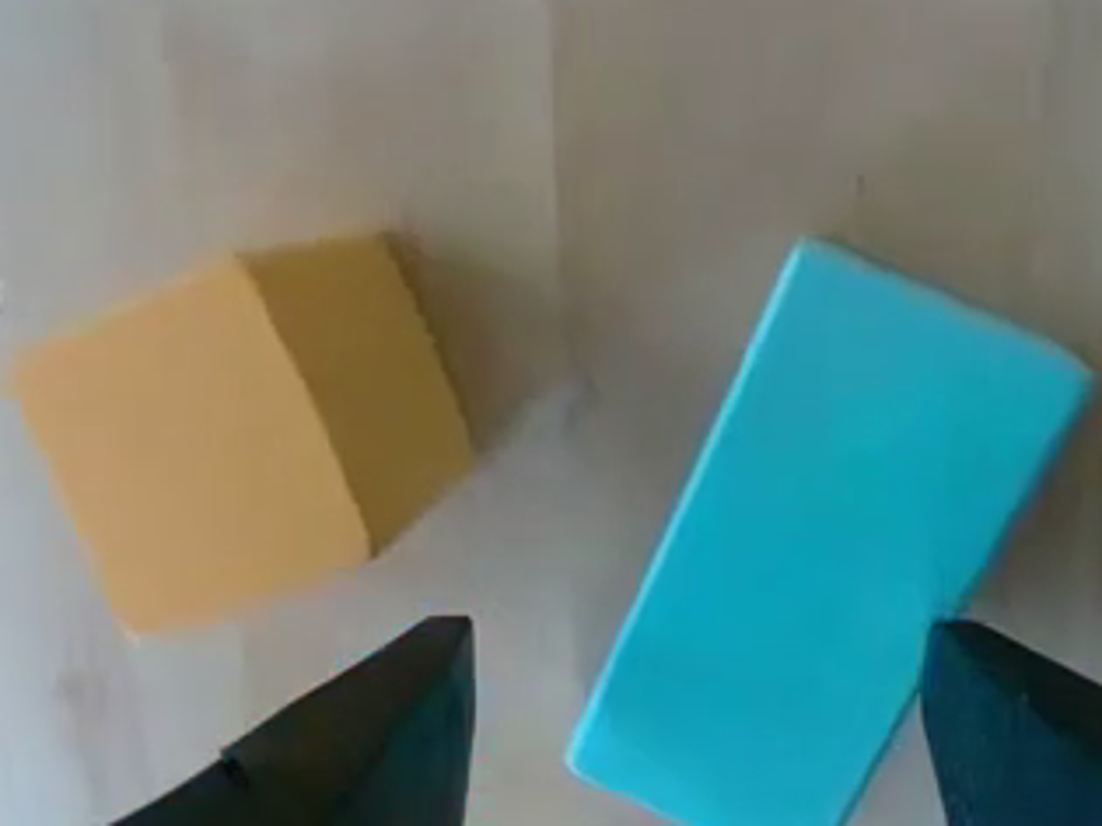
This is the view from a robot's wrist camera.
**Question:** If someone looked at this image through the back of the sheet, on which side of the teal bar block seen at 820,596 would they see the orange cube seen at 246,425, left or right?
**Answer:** right

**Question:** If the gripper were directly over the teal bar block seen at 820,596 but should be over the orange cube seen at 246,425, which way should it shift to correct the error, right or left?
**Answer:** left

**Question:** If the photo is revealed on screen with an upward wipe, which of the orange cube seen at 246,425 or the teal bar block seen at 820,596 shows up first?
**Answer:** the teal bar block

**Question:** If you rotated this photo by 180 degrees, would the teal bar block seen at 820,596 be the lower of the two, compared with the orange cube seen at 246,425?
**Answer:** no

